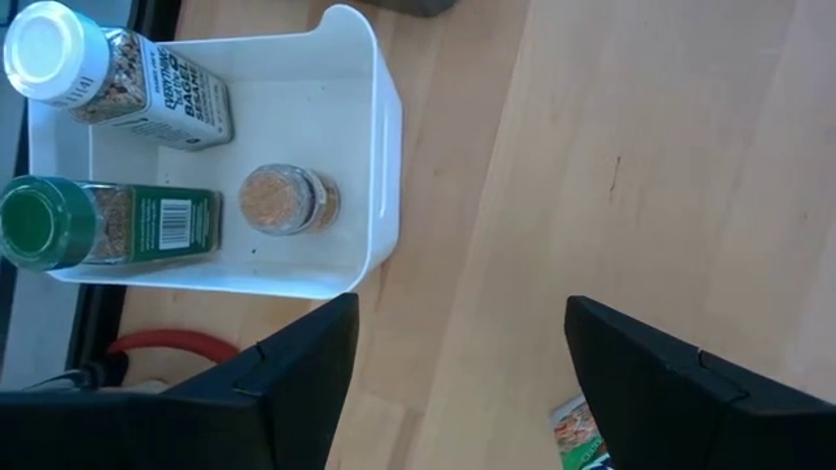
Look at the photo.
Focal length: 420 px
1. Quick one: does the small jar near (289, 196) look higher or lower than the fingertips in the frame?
In the frame, the small jar near (289, 196) appears higher than the fingertips.
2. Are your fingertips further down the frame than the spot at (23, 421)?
No.
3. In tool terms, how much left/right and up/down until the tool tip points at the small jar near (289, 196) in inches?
That's 3.2 in left and 0.0 in up.
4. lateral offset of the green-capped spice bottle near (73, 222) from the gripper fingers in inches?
Close to 6.7 in left.
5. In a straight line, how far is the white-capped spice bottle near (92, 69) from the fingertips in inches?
The fingertips are 8.0 in from the white-capped spice bottle near (92, 69).
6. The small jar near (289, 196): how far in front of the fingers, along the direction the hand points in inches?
Looks like 4.7 in.
